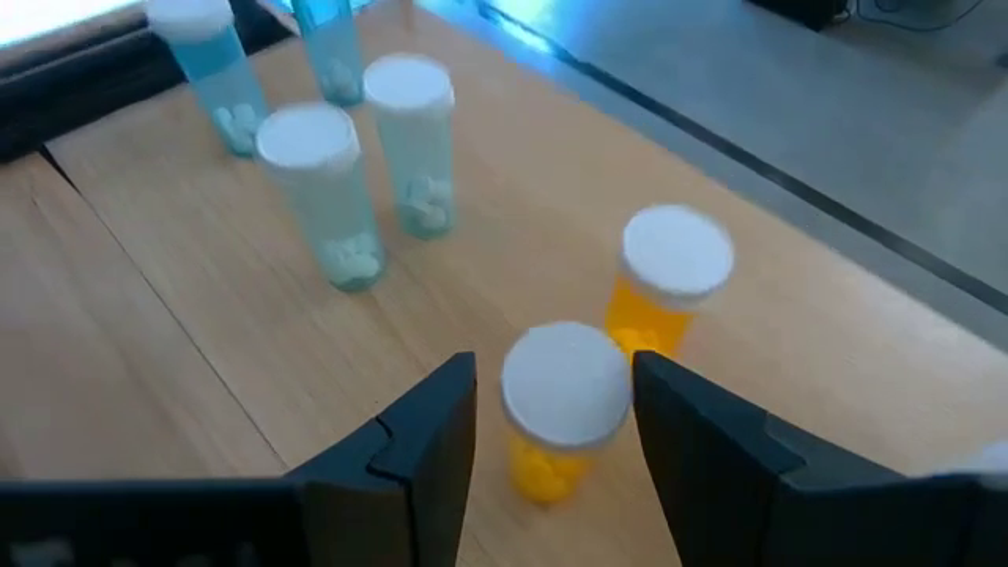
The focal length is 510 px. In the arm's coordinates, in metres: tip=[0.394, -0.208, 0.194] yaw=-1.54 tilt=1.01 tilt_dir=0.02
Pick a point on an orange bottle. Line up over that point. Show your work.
Orange bottle: pixel (563, 392)
Where the gripper would land: (564, 371)
Gap right in the image ≈ -0.001 m
Gap up in the image ≈ -0.008 m
Image right, in the arm's axes = (cos(yaw), sin(yaw)) = (cos(-1.54), sin(-1.54)) = (0.031, -1.000)
Image up, in the arm's axes = (-sin(yaw), cos(yaw)) = (1.000, 0.031)
Move = gap right × image right + gap up × image up = -0.001 × (0.031, -1.000) + (-0.008) × (1.000, 0.031) = (-0.008, 0.001) m
Goal = tip + move = (0.394, -0.208) + (-0.008, 0.001) = (0.386, -0.207) m
Length of the move = √((-0.008)² + 0.001²) = 0.008 m
Lined up before moving (within 0.02 m)? 0.008 < 0.02, so yes
